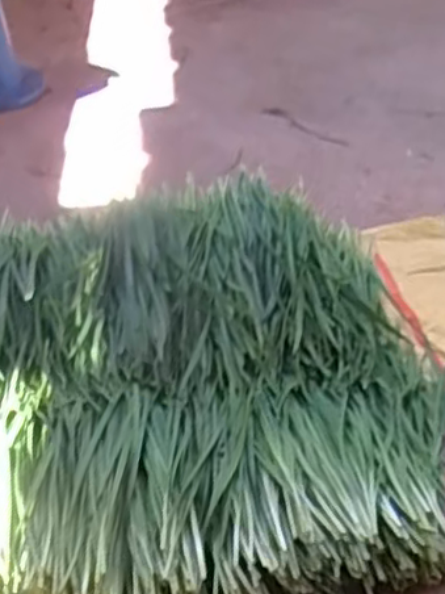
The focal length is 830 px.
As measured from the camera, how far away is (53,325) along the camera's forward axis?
3.504 feet

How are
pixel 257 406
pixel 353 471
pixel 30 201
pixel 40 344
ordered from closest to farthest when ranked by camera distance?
pixel 353 471
pixel 257 406
pixel 40 344
pixel 30 201

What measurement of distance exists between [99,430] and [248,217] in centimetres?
45.9

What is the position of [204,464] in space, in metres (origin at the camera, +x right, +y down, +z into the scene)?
(-0.019, 0.174, 0.851)

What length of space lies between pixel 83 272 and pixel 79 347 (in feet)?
0.517

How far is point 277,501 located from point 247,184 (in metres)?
0.652

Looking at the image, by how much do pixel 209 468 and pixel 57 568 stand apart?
0.611 ft

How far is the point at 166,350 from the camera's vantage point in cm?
101.3

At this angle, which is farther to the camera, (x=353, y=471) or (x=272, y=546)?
(x=353, y=471)

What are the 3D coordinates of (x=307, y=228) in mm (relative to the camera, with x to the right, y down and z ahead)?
(128, -103, 1274)

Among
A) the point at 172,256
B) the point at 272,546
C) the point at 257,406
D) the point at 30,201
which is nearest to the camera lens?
the point at 272,546

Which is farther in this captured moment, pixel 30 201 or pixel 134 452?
pixel 30 201

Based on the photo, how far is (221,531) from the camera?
79.1 centimetres

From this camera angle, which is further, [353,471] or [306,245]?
[306,245]

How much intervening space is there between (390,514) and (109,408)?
1.092ft

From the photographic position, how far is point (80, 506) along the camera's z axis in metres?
0.819

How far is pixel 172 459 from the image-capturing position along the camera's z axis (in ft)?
2.838

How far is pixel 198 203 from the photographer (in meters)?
1.355

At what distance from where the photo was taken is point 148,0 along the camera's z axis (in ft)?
7.992

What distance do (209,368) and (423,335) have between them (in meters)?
0.345

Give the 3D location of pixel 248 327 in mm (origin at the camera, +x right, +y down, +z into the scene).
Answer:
(31, 38, 1002)

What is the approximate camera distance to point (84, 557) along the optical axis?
0.753 m

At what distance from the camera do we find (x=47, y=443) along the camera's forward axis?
0.898 m
